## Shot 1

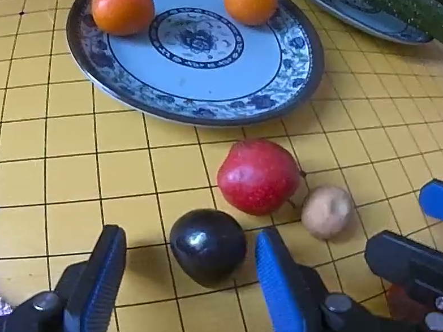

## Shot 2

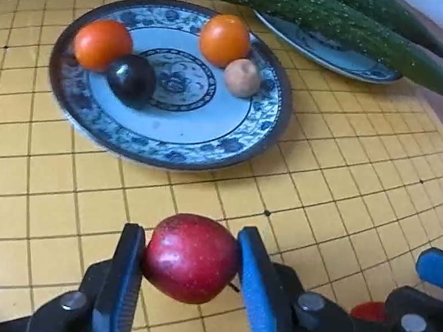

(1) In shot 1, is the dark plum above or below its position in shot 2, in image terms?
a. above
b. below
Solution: b. below
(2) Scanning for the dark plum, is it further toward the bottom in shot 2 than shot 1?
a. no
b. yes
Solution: a. no
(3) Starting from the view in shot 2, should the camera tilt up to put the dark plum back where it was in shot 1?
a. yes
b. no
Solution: a. yes
